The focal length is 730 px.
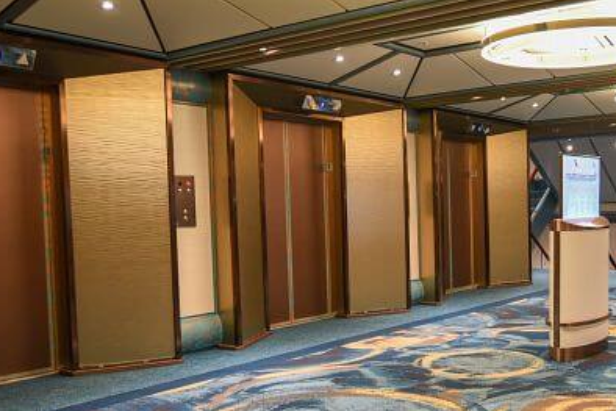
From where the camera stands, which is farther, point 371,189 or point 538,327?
point 371,189

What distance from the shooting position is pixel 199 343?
25.4 ft

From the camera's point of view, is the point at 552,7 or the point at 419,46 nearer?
the point at 552,7

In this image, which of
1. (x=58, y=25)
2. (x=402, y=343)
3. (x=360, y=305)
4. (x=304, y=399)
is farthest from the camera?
(x=360, y=305)

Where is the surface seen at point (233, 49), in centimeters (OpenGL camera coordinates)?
(-64, 141, -690)

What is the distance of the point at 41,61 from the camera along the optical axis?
6523mm

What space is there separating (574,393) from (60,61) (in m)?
4.95

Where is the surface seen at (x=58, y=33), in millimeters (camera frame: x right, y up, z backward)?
(-1977, 1385, -6442)

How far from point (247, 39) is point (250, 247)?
235 centimetres

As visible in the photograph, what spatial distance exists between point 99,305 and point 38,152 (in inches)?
56.9

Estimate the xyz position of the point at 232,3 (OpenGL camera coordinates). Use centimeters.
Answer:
(-56, 158, -600)

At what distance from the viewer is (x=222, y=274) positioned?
311 inches

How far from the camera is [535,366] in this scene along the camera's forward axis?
5.90m

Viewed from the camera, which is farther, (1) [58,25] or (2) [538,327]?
(2) [538,327]

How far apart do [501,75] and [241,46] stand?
3.63 metres

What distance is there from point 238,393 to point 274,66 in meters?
3.73

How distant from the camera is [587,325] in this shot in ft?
20.2

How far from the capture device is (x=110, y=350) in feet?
22.8

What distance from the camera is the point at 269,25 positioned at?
643 centimetres

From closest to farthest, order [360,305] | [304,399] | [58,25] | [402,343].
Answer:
1. [304,399]
2. [58,25]
3. [402,343]
4. [360,305]

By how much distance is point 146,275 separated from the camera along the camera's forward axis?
7106mm

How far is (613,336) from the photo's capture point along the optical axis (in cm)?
707

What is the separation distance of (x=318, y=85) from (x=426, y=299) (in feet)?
11.8
